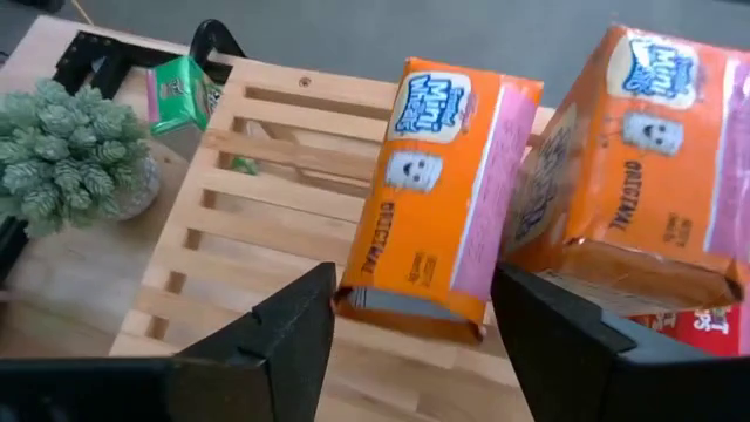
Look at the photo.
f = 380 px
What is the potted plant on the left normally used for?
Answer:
It is normally used as decoration.
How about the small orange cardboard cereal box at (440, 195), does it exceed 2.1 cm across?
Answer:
Yes.
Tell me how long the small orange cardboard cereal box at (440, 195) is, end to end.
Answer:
7.5 cm.
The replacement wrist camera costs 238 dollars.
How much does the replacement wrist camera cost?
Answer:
The replacement wrist camera costs 238 dollars.
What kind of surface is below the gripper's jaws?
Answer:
A slatted, light wooden surface
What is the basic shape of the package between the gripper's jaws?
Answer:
It is a rectangular box.
